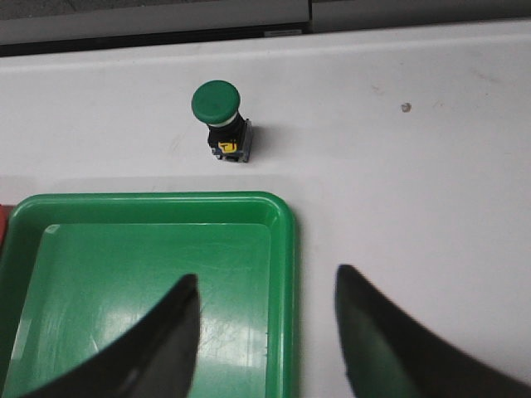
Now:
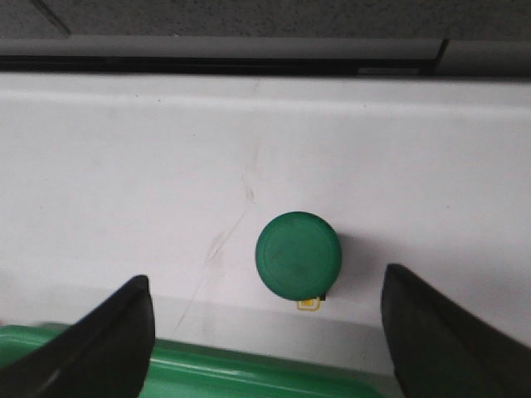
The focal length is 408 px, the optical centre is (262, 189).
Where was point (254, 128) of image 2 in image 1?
[198, 72]
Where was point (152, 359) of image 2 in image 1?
[133, 197]
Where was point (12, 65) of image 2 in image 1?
[29, 50]
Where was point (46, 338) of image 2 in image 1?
[61, 196]
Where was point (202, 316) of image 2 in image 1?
[166, 184]
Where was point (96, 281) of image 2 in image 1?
[93, 174]
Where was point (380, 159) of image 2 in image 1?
[279, 82]
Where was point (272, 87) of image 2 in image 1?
[209, 47]
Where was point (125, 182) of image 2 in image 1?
[111, 113]
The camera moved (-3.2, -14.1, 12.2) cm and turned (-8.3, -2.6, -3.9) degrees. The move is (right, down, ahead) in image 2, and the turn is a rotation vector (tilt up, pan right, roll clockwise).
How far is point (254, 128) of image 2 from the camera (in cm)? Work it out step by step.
Same point in image 1: (198, 72)
Lens distortion: small
Without the rotation = (198, 72) rotated by (8.3, 2.6, 3.9) degrees = (224, 2)
Shift in y = 2 - 128 = -126 px
Pixels from centre = 2 - 189 = -187 px
Depth = (focal length · move down - pixels from centre · move ahead) / shift = (408 · (-14.1) - (-187) · 12.2) / (-126) = (-5752.8 - (-2281.4)) / (-126) = -3471.4 / (-126) = 27.6 cm
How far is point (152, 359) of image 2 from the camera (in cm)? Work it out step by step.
Same point in image 1: (133, 197)
Lens distortion: small
Without the rotation = (133, 197) rotated by (8.3, 2.6, 3.9) degrees = (154, 130)
Shift in y = 130 - 359 = -229 px
Pixels from centre = 130 - 189 = -59 px
Depth = (focal length · move down - pixels from centre · move ahead) / shift = (408 · (-14.1) - (-59) · 12.2) / (-229) = (-5752.8 - (-719.8)) / (-229) = -5033 / (-229) = 22.0 cm
